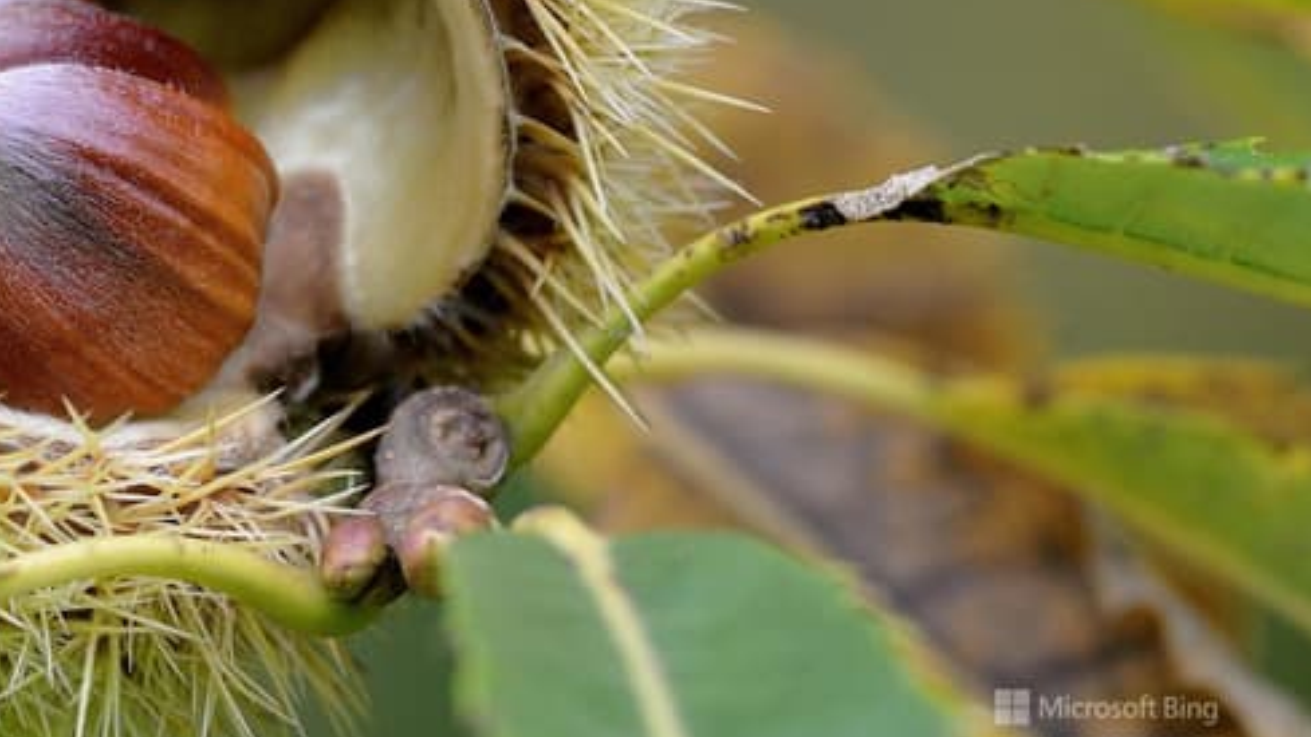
<question>I'm wondering how far the green stem at pixel (170, 566) is from the brown chestnut nut at pixel (25, 178).</question>
<answer>0.026 m.</answer>
<question>how big is the chestnut stem at pixel (668, 288) lengthwise</question>
<answer>0.027 m.</answer>
<question>Compute the depth of the green stem at pixel (170, 566) in camera coordinates.</question>
<answer>0.178 m.</answer>
